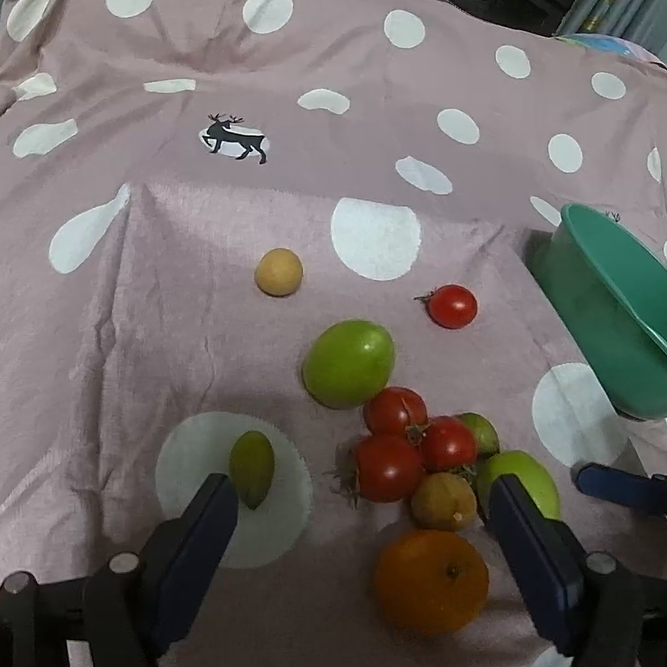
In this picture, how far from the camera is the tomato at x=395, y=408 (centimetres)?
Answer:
The camera is 18.4 centimetres from the tomato at x=395, y=408.
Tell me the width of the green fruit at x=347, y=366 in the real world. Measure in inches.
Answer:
Maybe 1.5 inches.
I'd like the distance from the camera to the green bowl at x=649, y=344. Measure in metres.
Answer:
Somewhere near 0.216 metres.
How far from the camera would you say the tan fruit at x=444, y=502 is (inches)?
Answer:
About 6.4 inches.
